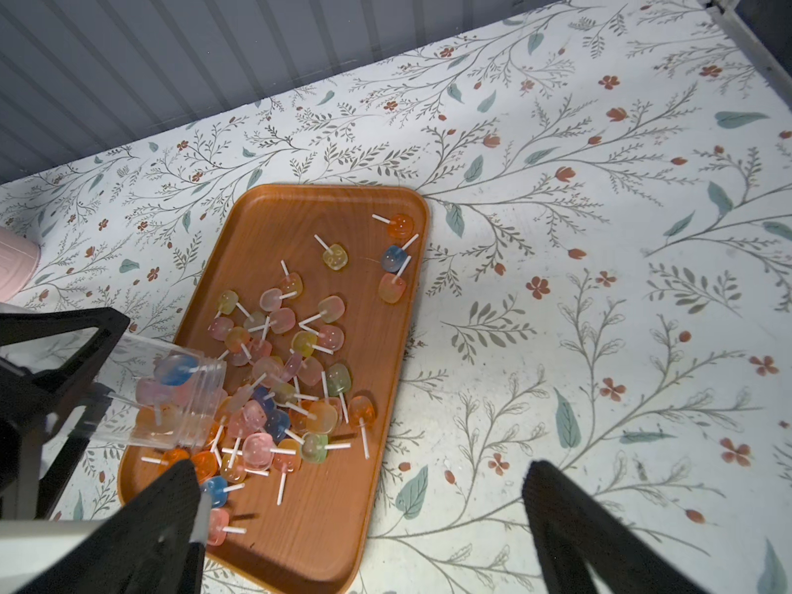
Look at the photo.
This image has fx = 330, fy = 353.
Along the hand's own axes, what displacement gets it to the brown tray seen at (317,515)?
1.4 inches to the left, 5.9 inches down, 3.2 inches forward

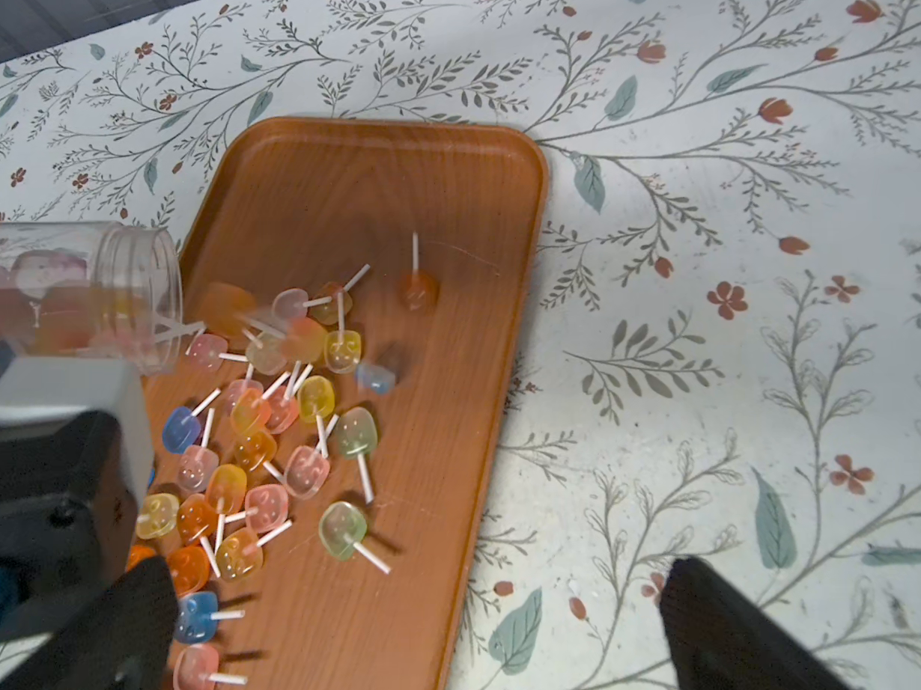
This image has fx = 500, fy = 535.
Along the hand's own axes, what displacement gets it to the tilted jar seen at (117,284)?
4.0 inches to the left, 0.8 inches up, 3.4 inches forward

